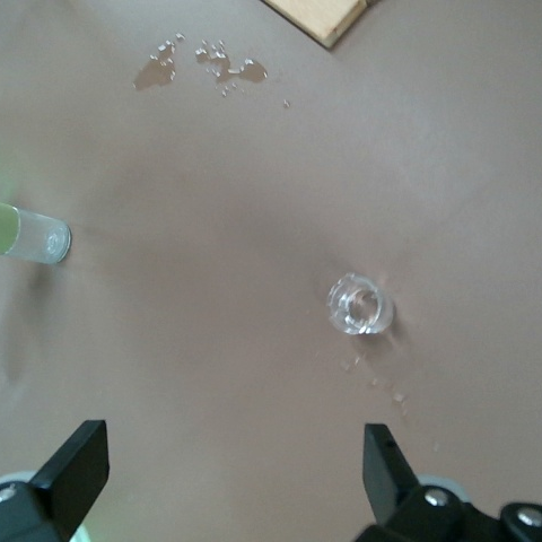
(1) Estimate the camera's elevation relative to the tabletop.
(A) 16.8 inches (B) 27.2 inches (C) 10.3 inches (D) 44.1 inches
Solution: (A)
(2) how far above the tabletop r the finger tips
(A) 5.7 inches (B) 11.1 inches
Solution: (B)
